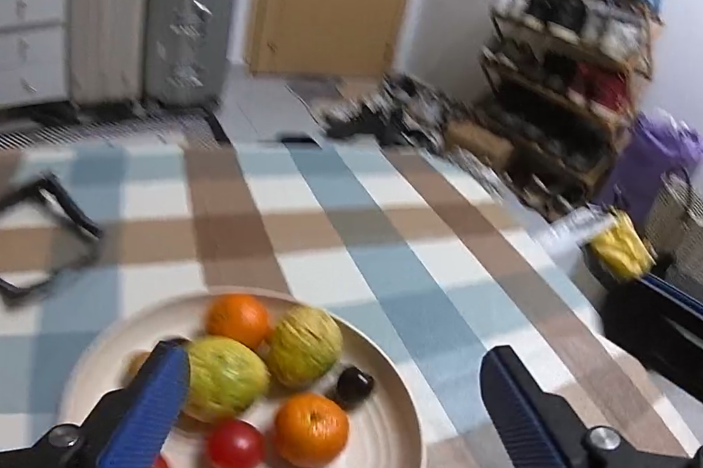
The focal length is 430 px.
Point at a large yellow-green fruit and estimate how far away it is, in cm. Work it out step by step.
Pixel: (304, 346)
Opposite edges: (278, 322), (327, 370)
Size in pixels = sqrt((327 - 278)^2 + (370 - 322)^2) = 69 px
True size: about 3.9 cm
Depth = focal length * true size / size in pixels = 430 * 3.9 / 69 = 24.3 cm
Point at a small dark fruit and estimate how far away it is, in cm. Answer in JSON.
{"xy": [355, 384], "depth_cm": 24.3}
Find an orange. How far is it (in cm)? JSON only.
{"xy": [312, 428], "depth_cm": 20.2}
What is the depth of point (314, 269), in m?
0.362
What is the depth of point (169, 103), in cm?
159.8
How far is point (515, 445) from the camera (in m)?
0.089
